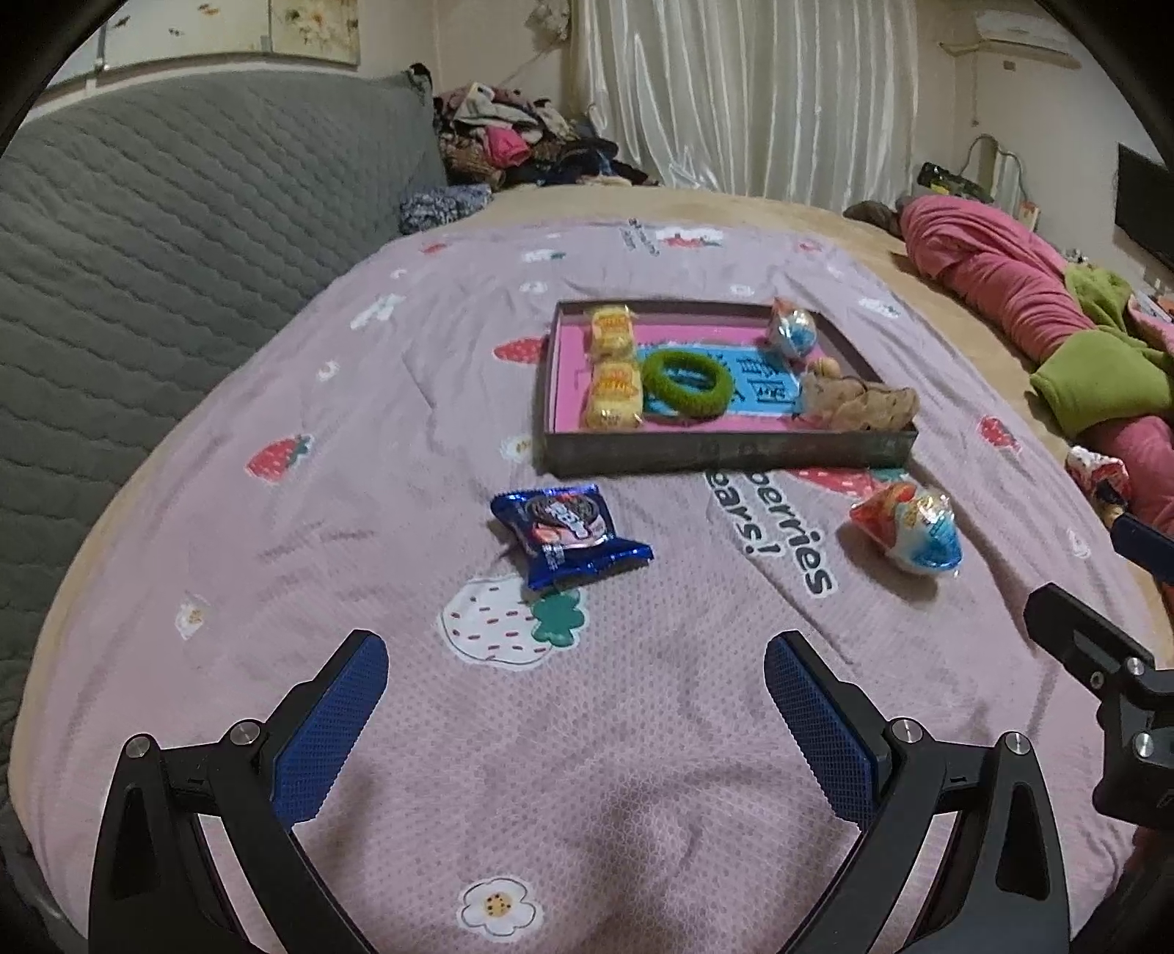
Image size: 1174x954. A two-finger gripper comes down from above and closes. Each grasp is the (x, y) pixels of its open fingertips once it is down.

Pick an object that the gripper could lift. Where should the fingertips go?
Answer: [[498, 550], [624, 519]]

